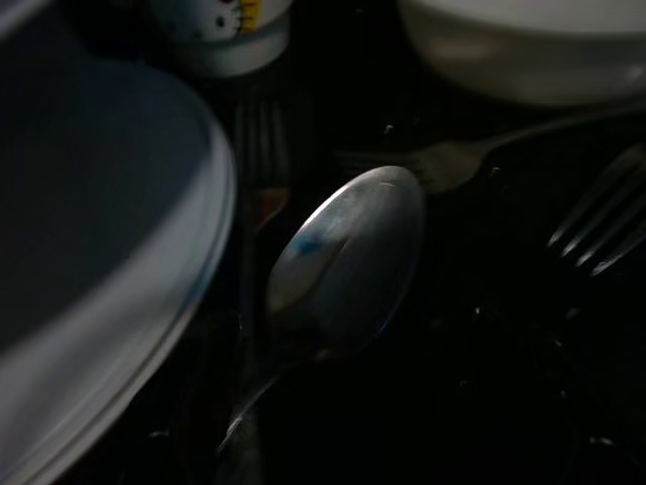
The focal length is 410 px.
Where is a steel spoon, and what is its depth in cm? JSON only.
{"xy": [349, 263], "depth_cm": 12.3}
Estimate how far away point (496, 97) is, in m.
0.173
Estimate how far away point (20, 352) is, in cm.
11.9
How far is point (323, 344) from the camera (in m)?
0.123
